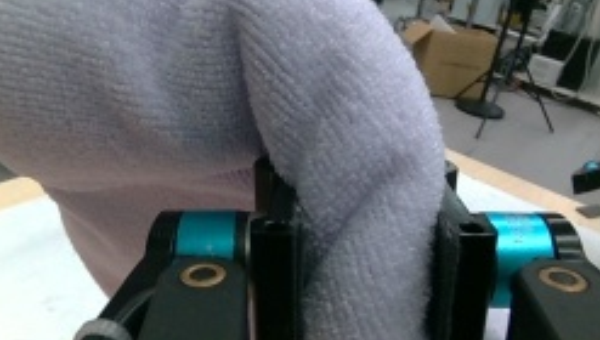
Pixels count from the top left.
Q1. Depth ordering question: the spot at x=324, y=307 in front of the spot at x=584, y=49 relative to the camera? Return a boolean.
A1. true

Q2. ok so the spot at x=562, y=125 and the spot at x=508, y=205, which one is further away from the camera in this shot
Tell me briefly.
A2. The farther one is the spot at x=562, y=125.

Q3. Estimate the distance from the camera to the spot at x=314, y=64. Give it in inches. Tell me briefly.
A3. Close to 3.0 inches.

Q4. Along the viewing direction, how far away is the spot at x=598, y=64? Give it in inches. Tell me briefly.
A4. The spot at x=598, y=64 sits about 135.4 inches away.

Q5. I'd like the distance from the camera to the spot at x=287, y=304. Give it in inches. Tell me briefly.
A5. 2.9 inches from the camera.

